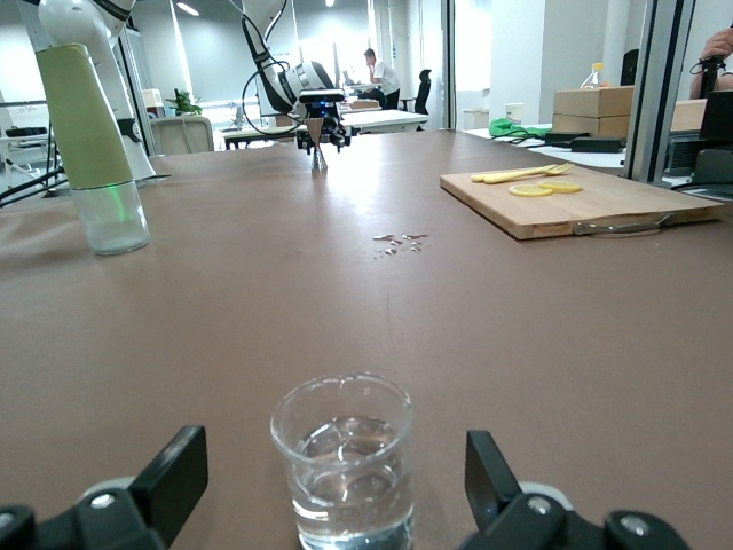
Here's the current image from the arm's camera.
Is pixel column 503, row 213 further back in the scene than pixel column 322, row 421? Return a boolean.
Answer:
true
i need the depth for pixel column 204, row 314
Use cm. Digits only.
Answer:
36.7
How far does the camera sit from pixel column 223, row 496 (cm)? Digits only.
Answer:
19.3
what depth is pixel column 578, row 364 at
Use cm. Digits only.
Answer:
26.3
Is pixel column 497, row 262 more distant from the camera than 70 cm? Return a boolean.
Answer:
false
What's the range from the camera to pixel column 633, row 524 (cm)? Digits only.
Answer:
9.5
